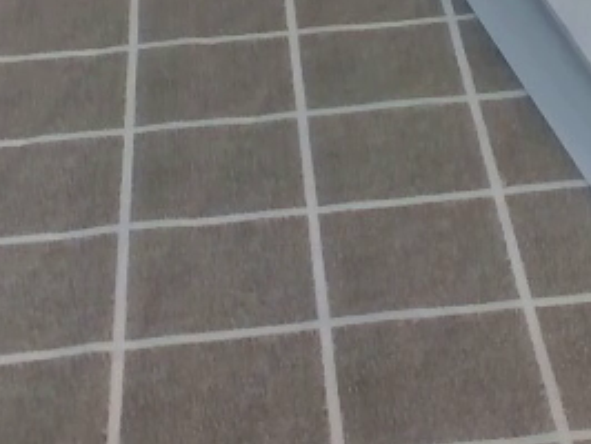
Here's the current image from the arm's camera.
Looking at this photo, what's the depth of pixel 16,231? 37.1 centimetres
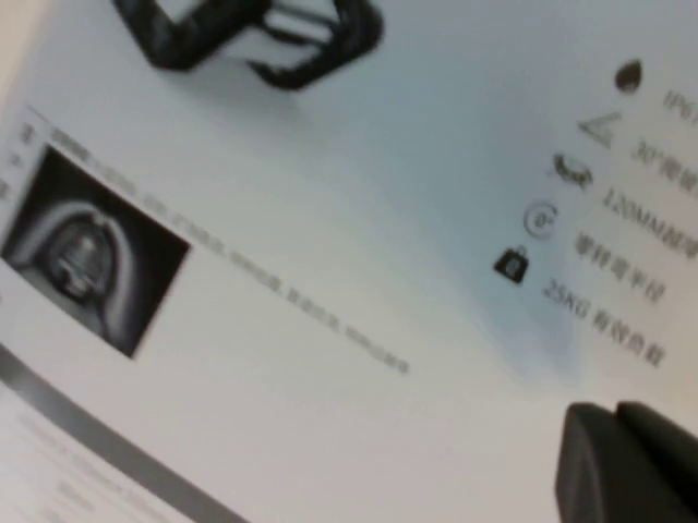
Looking at this photo, what's the depth of pixel 374,451? 14.8 centimetres
